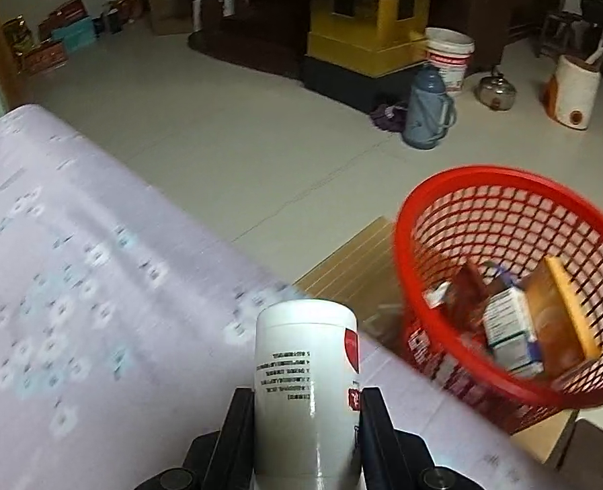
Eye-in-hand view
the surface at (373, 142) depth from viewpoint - 1.8 m
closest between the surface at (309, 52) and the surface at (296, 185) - the surface at (296, 185)
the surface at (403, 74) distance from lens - 1.9 m
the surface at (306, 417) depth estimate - 0.1 m
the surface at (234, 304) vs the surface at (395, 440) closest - the surface at (395, 440)
